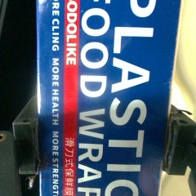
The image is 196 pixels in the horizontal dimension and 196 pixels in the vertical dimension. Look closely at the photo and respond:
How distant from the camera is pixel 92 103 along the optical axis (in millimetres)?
75

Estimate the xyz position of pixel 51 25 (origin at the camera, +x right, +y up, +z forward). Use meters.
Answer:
(-0.018, 0.028, 0.067)

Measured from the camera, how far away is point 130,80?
2.91 inches

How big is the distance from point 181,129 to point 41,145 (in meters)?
0.059

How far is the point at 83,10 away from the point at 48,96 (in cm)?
3.6

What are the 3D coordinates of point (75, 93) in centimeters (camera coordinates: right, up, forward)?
(-0.9, 0.2, 7.3)

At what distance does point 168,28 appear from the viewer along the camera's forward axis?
71mm

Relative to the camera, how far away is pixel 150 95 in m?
0.076

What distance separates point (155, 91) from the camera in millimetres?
76

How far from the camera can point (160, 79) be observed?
7.5 centimetres

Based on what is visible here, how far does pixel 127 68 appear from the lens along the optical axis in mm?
73

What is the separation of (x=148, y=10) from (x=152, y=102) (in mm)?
36

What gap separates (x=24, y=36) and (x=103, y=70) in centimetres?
90.7

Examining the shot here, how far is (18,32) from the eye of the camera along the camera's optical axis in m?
0.827
